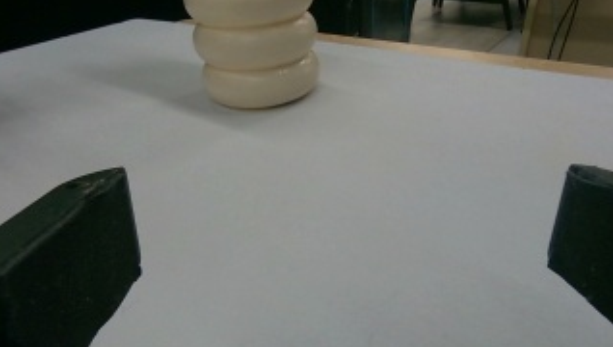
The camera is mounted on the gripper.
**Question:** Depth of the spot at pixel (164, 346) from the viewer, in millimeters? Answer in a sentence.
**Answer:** The spot at pixel (164, 346) sits 163 mm from the camera.

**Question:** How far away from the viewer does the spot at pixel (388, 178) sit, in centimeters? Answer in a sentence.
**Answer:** The distance from the camera to the spot at pixel (388, 178) is 25.2 cm.

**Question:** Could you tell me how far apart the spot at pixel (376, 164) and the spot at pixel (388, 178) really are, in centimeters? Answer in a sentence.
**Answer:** The distance of the spot at pixel (376, 164) from the spot at pixel (388, 178) is about 1.7 cm.

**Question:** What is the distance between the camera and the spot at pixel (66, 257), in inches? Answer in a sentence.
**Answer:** Looking through the camera, the spot at pixel (66, 257) is about 2.5 in away.

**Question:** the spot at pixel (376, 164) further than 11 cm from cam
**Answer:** Yes.

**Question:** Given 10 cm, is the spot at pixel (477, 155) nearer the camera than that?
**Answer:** No.

